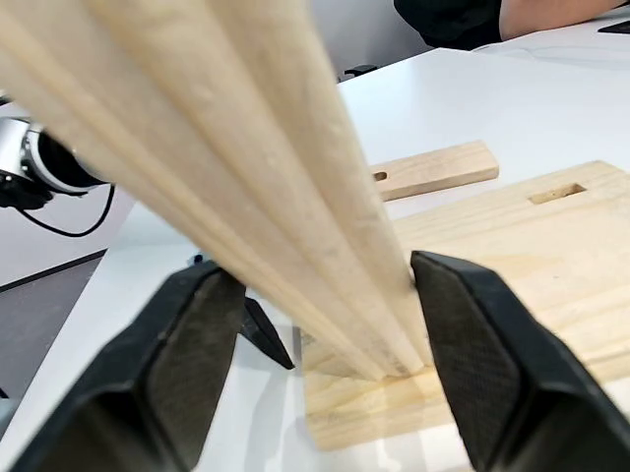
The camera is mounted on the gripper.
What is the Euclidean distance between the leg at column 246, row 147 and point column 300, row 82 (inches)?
About 0.6 inches.

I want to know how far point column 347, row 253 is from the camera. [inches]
That's 3.2 inches.

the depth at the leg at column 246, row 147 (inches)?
About 2.3 inches from the camera.

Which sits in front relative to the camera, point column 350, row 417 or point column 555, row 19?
Going with point column 350, row 417.

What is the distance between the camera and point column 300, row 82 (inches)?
2.3 inches.

